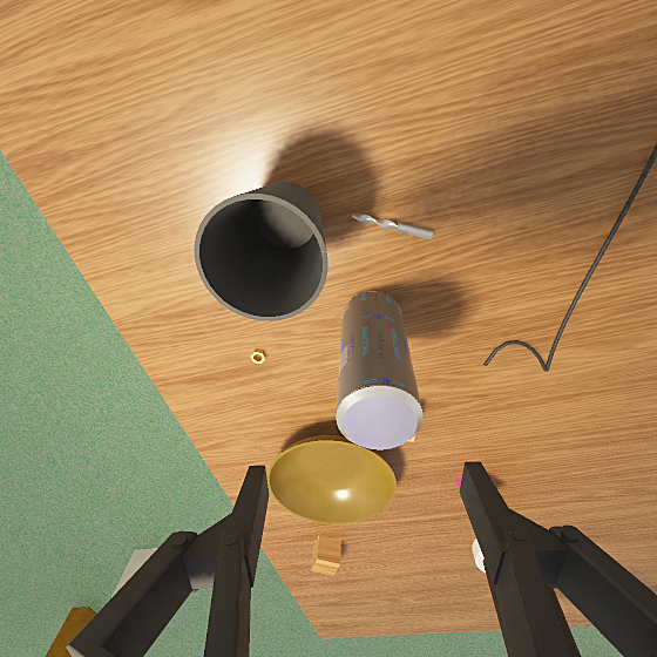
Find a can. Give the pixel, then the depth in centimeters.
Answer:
[376,374], 22.8 centimeters

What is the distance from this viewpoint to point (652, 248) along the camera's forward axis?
297mm

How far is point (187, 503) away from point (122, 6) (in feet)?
5.802

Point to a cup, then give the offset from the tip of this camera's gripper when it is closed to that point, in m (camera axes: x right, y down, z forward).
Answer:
[264,252], offset (-0.063, -0.115, 0.154)

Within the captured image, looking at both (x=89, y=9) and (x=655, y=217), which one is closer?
(x=89, y=9)

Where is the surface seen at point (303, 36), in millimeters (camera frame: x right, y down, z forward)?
(-16, -186, 242)

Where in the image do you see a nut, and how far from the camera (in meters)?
(256, 358), 0.373 meters

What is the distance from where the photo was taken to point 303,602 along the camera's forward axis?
0.636m

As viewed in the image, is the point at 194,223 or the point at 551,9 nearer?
the point at 551,9

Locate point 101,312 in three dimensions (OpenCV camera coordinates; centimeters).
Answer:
(-69.2, -4.8, 115.7)

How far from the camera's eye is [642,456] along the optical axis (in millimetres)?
415

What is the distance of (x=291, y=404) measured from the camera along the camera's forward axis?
40.6 centimetres

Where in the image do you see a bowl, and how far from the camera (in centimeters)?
[331,480], 46.1 centimeters

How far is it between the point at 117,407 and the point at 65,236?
1226mm

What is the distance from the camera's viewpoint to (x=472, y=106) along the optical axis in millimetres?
256

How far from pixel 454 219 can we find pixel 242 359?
0.233 meters

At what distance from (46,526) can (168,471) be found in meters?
0.829

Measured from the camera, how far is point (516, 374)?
368 mm

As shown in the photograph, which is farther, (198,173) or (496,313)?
(496,313)

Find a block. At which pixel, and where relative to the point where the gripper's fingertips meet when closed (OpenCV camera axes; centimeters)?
[326,555], offset (-1.6, 24.9, 36.8)

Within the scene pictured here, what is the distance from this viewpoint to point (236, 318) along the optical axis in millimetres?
354

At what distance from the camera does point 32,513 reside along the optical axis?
175.4 cm
